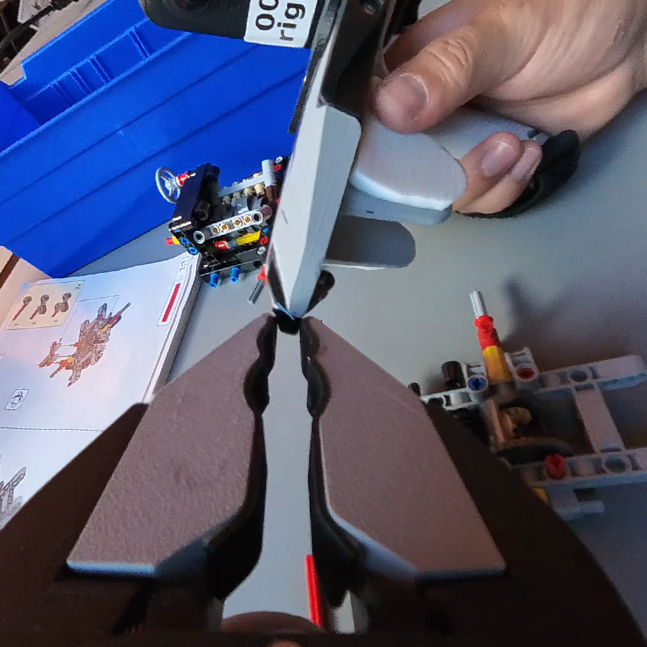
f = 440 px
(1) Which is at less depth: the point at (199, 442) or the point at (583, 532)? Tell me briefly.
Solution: I'd say the point at (199, 442).
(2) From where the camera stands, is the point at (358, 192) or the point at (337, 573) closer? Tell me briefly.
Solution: The point at (337, 573) is closer to the camera.
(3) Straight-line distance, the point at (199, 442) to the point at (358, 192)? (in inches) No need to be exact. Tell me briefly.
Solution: That's roughly 4 inches.
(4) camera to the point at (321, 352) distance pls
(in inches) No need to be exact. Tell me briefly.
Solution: It's roughly 4 inches from the lens.
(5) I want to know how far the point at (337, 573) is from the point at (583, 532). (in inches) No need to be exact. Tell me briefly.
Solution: Roughly 4 inches.
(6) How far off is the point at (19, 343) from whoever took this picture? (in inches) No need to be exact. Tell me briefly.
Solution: 13 inches, roughly.
